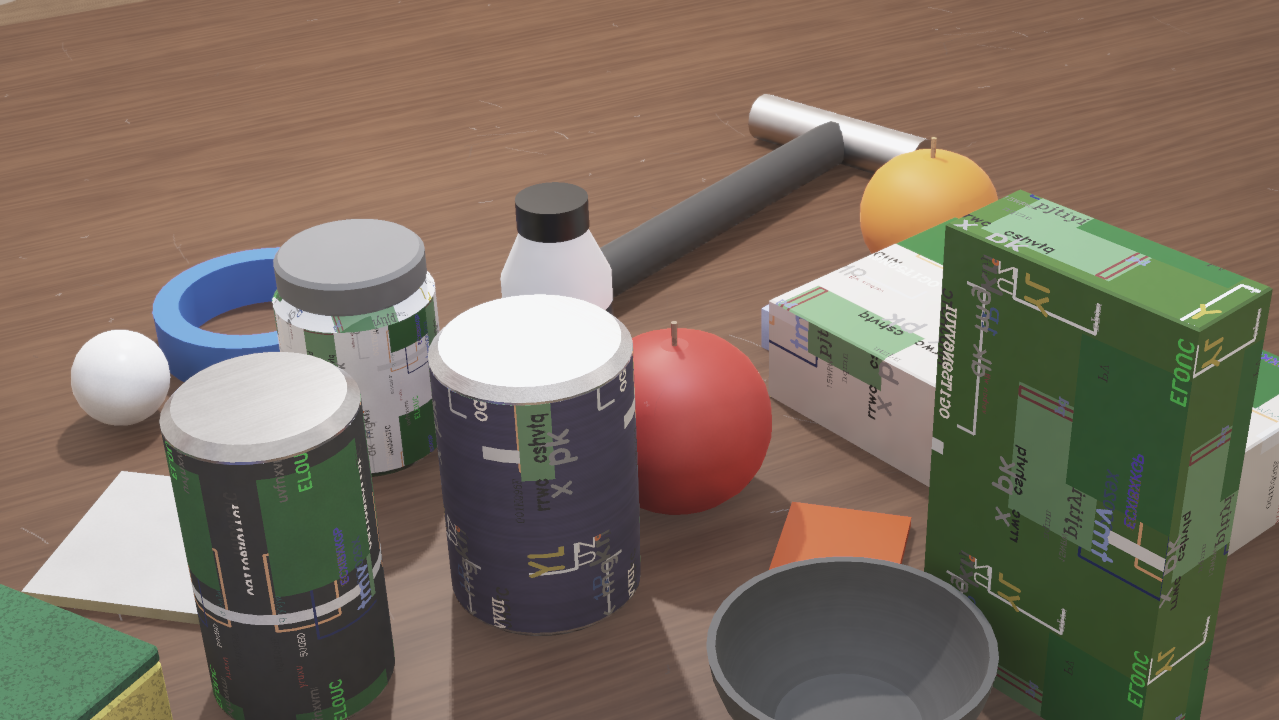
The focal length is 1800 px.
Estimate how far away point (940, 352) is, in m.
0.601
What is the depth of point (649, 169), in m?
1.029
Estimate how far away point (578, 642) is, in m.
0.672
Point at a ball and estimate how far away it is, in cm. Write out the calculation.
Pixel: (120, 377)
Endpoints: (71, 378), (169, 378)
Apparent span = 169 - 71 = 98 px
Physical span ~ 4.2 cm
Depth = focal length * physical span / apparent span = 1800 * 4.2 / 98 = 77.1 cm
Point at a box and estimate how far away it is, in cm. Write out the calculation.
Pixel: (1089, 454)
Endpoints: (932, 437), (1238, 489)
Apparent span = sqrt((1238 - 932)**2 + (489 - 437)**2) = 310 px
Physical span ~ 10.2 cm
Depth = focal length * physical span / apparent span = 1800 * 10.2 / 310 = 59.2 cm
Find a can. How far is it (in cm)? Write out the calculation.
Pixel: (281, 536)
Endpoints: (185, 551), (377, 526)
Apparent span = sqrt((377 - 185)**2 + (551 - 526)**2) = 194 px
Physical span ~ 6.4 cm
Depth = focal length * physical span / apparent span = 1800 * 6.4 / 194 = 59.4 cm
